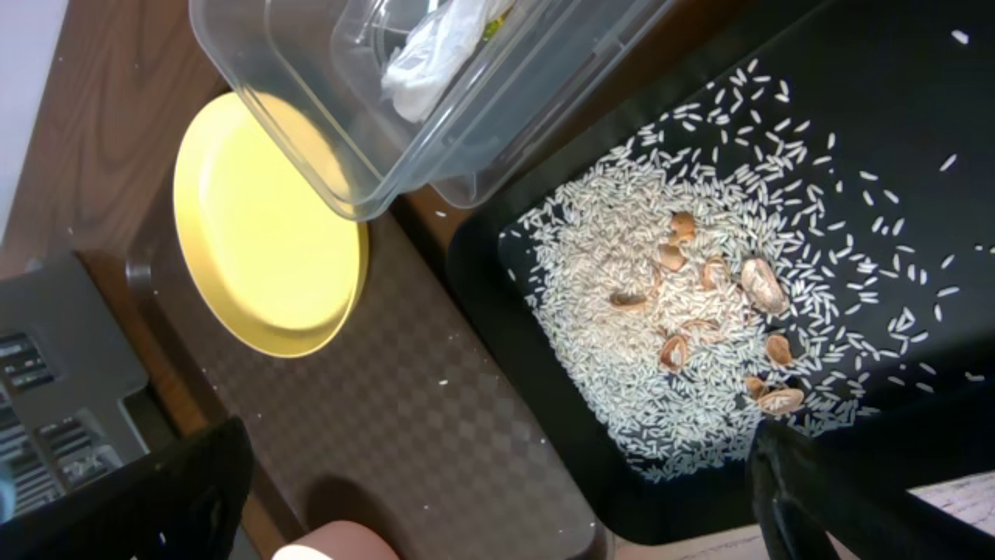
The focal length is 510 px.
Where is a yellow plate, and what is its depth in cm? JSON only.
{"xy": [274, 254], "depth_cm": 37.3}
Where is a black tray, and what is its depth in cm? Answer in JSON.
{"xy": [879, 44], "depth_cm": 19.2}
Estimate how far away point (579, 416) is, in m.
0.28
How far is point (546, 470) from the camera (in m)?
0.31
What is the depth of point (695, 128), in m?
0.23
